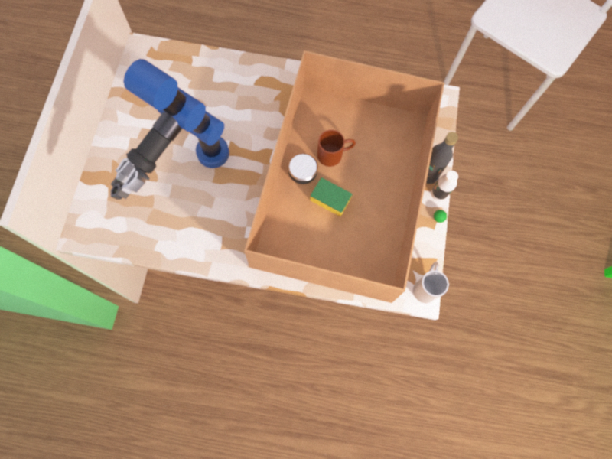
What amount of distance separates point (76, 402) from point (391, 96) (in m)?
1.680

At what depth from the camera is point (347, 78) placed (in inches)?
58.27

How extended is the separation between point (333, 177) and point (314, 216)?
0.133 m

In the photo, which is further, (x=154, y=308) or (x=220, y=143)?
(x=154, y=308)

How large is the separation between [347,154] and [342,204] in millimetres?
180

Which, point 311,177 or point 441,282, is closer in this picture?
point 441,282

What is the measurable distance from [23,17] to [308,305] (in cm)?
206.1

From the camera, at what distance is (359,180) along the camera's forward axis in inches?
58.35

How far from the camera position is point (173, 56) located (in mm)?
1599

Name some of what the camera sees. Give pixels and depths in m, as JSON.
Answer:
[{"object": "can", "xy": [302, 168], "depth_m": 1.451}, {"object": "ball", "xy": [440, 216], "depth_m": 1.419}]

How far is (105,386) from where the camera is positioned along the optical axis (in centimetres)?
205.0

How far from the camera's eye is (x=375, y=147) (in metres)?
1.517

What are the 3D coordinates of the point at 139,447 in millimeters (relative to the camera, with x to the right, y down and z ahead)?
(-651, 851, 1985)

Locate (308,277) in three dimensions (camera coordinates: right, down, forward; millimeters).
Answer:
(7, 125, 1328)

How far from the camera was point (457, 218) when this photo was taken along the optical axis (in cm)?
231.6

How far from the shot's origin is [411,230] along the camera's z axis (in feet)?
4.294

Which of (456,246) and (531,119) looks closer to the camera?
(456,246)

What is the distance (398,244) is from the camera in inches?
56.14
